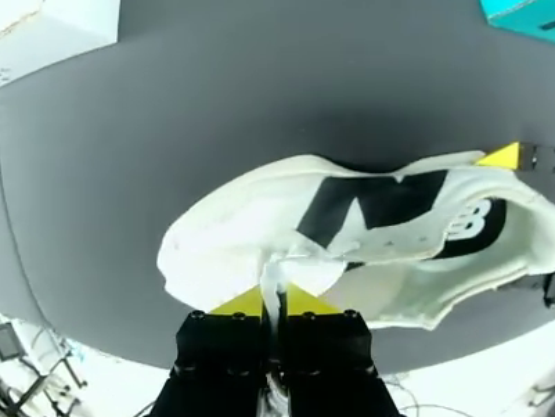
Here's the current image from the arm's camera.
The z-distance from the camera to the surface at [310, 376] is 70 millimeters.
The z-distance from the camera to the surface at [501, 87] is 190 millimeters.
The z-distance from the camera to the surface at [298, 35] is 196 millimeters.
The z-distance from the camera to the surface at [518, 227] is 168 millimeters.
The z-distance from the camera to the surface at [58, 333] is 326 millimeters.
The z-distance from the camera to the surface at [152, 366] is 313 millimeters.
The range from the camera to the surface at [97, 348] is 319 millimeters.
